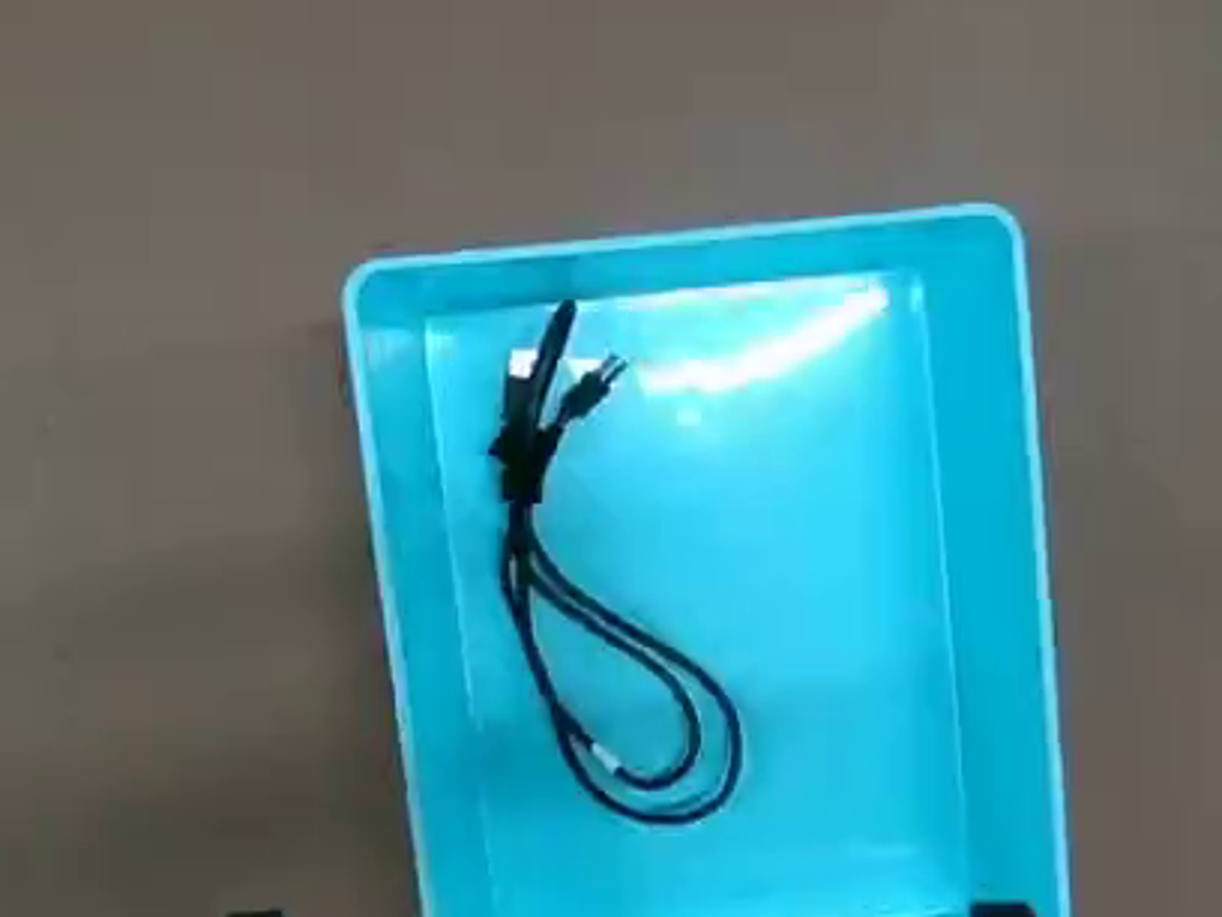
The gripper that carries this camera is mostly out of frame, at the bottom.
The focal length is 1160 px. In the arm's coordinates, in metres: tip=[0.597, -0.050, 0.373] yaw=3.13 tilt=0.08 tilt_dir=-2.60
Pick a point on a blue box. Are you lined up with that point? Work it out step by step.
Blue box: pixel (804, 486)
Going straight down, the gripper lands at: (632, 573)
Gap right in the image ≈ 0.077 m
Gap up in the image ≈ 0.037 m
Image right, in the arm's axes = (cos(yaw), sin(yaw)) = (cos(3.13), sin(3.13)) = (-1.000, 0.012)
Image up, in the arm's axes = (-sin(yaw), cos(yaw)) = (-0.012, -1.000)
Move = gap right · image right + gap up · image up = 0.077 · (-1.000, 0.012) + 0.037 · (-0.012, -1.000) = (-0.077, -0.036) m
New position = tip + move = (0.597, -0.050) + (-0.077, -0.036) = (0.520, -0.086) m
Distance to move = √((-0.077)² + (-0.036)²) = 0.085 m
Lined up (within 0.02 m)? 0.085 ≥ 0.02, so no
